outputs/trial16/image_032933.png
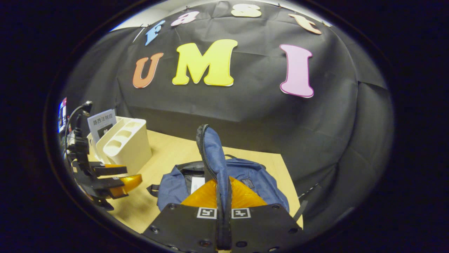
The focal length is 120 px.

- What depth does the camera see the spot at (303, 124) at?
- 45.1 cm
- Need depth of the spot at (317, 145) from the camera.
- 45.4 cm
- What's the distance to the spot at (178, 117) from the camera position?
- 63.8 cm
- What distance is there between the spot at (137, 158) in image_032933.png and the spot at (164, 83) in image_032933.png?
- 49.1 cm
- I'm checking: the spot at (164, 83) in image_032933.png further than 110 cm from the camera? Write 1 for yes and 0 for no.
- 0
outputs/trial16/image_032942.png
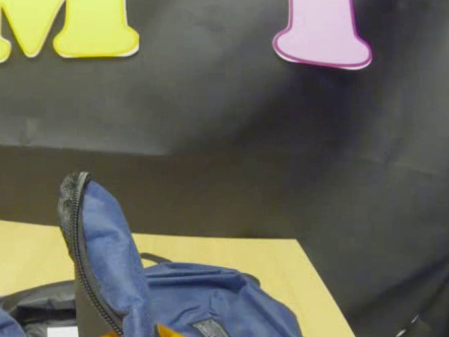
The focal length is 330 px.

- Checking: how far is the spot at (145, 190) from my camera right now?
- 57.6 cm
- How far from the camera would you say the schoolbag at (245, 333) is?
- 33.0 cm
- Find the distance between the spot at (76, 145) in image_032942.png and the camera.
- 53.1 cm
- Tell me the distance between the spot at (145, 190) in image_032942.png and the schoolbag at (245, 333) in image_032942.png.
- 34.1 cm
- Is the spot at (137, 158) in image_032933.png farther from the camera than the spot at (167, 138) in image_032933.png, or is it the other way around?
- The spot at (167, 138) in image_032933.png
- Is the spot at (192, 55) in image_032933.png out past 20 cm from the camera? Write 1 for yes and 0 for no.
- 1
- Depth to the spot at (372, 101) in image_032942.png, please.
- 52.3 cm
